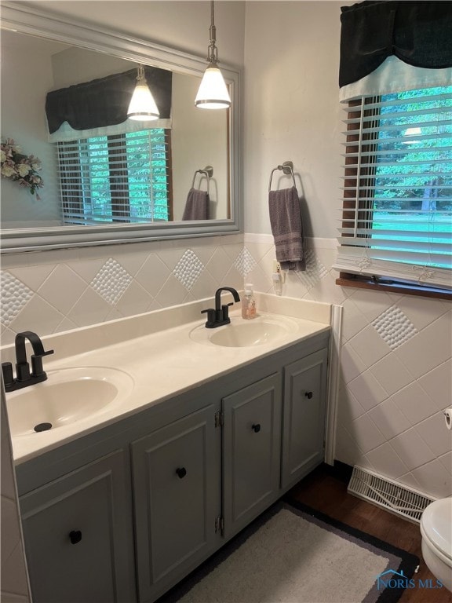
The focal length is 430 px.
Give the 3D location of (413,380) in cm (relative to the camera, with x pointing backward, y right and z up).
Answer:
(-194, 85, -36)

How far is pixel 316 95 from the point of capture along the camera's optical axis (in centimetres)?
204

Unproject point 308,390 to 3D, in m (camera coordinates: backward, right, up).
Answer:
(-2.10, 0.40, -0.43)

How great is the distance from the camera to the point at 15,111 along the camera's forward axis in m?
1.44

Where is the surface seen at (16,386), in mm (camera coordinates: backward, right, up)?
(-1430, -696, -282)

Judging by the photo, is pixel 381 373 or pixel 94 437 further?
pixel 381 373

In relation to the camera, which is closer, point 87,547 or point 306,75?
point 87,547

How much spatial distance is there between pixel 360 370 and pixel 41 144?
1696 mm

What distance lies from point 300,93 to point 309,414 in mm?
1569

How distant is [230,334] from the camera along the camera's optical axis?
2.16m

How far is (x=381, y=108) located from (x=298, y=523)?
188cm

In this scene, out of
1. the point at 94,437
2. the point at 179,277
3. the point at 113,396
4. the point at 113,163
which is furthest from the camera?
the point at 179,277

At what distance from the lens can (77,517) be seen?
1214 millimetres

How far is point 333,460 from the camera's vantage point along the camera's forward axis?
7.56 ft

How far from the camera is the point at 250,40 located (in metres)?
2.22

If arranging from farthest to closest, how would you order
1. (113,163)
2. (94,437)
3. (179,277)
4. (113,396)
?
(179,277) → (113,163) → (113,396) → (94,437)

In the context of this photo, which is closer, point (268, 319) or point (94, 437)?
point (94, 437)

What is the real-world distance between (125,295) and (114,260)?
0.16 metres

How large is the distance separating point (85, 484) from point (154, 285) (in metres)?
0.98

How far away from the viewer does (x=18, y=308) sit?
1.56m

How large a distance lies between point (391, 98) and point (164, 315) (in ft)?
4.52

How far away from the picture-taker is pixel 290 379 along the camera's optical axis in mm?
1962

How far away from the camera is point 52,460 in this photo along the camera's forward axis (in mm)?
1126
